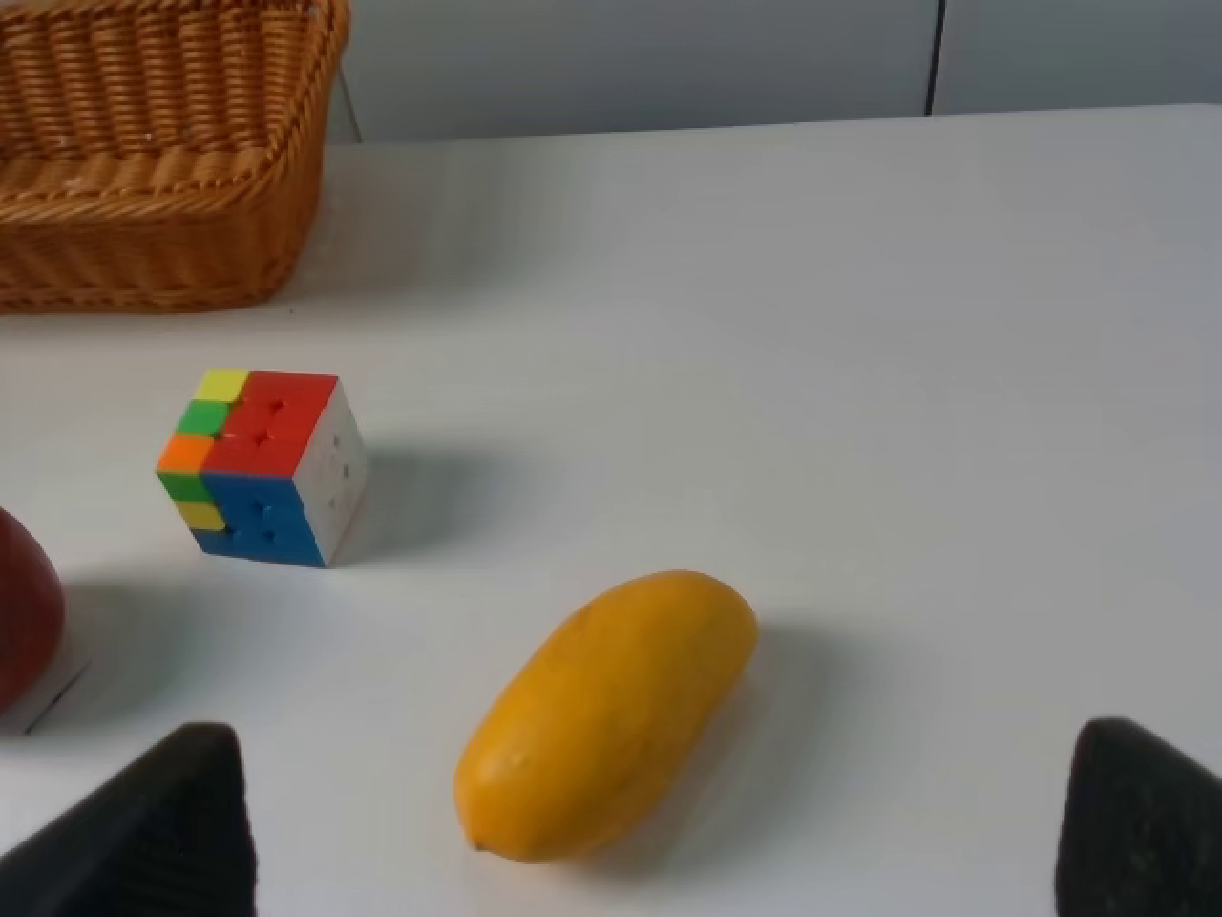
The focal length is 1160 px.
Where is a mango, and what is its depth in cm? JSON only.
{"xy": [587, 736], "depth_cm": 34.0}
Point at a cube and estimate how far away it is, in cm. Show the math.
Position in the image: (264, 467)
Edges: (162, 453), (365, 475)
Apparent size = √((365 - 162)² + (475 - 453)²) = 204 px
Physical size ≈ 8.1 cm
Depth = focal length · physical size / apparent size = 1160 · 8.1 / 204 = 46.1 cm
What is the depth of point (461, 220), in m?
0.608
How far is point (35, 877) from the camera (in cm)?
8.8
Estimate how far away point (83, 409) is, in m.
0.529
